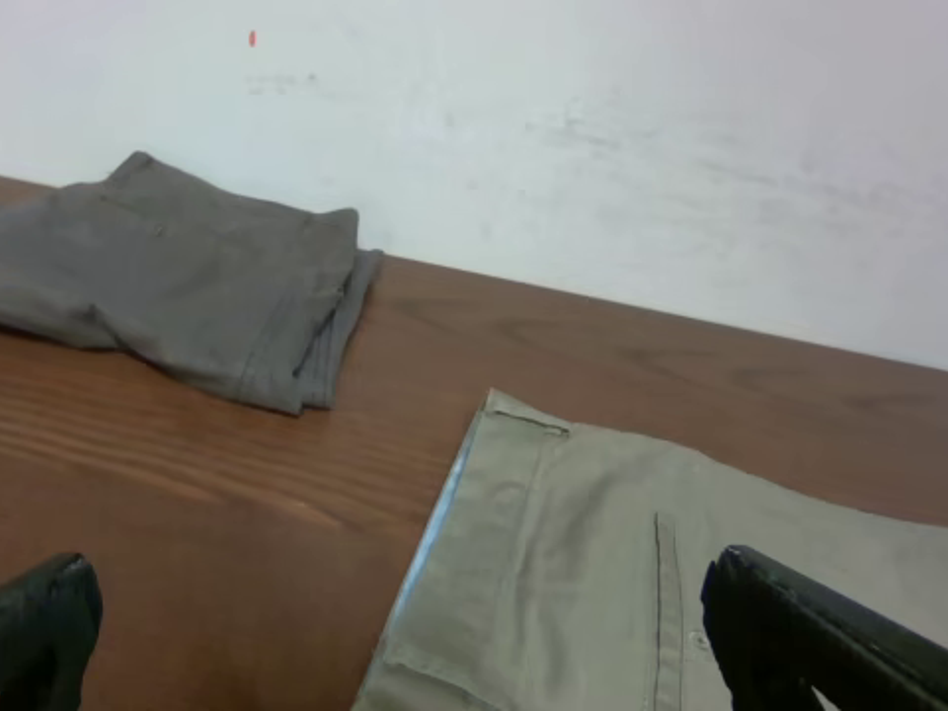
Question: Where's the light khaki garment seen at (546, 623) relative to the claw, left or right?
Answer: right

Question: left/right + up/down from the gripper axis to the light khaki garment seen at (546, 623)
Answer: 2.5 inches right; 6.4 inches down

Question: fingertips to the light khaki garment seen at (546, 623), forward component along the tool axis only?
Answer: 5.4 inches

